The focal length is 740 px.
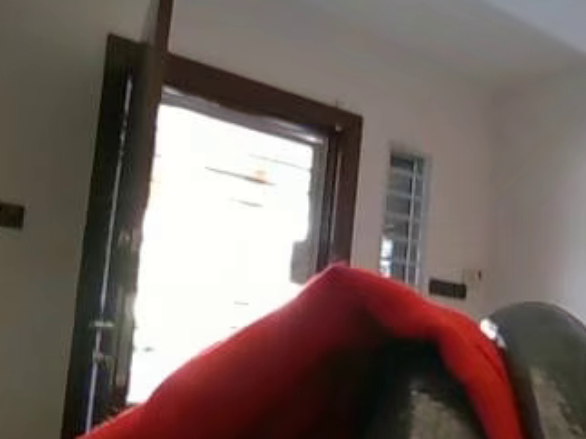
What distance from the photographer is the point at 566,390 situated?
63 mm

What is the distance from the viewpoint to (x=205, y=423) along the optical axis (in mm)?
79

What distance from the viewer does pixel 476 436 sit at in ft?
0.200

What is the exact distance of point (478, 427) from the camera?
62 mm

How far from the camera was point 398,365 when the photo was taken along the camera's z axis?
0.071 meters

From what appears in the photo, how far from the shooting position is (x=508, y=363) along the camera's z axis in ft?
0.224
